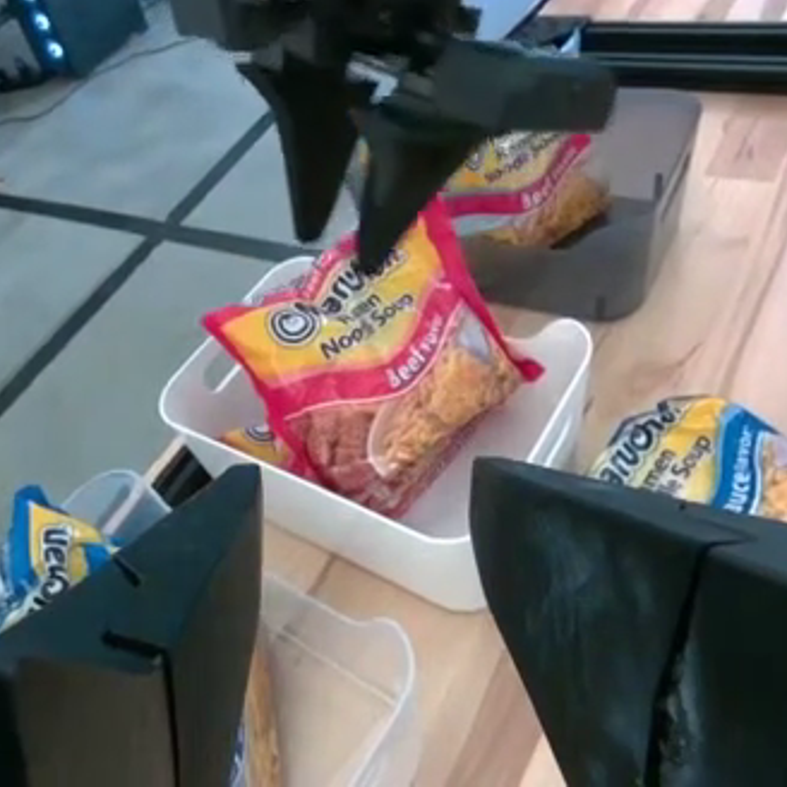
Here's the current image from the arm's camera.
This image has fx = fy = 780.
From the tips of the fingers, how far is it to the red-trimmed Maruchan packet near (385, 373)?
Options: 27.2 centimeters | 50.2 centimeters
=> 27.2 centimeters
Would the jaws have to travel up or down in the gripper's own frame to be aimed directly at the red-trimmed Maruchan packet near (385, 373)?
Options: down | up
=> down
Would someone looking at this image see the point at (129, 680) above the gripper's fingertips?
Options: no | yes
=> no
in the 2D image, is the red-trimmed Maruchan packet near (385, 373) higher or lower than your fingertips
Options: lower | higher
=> higher
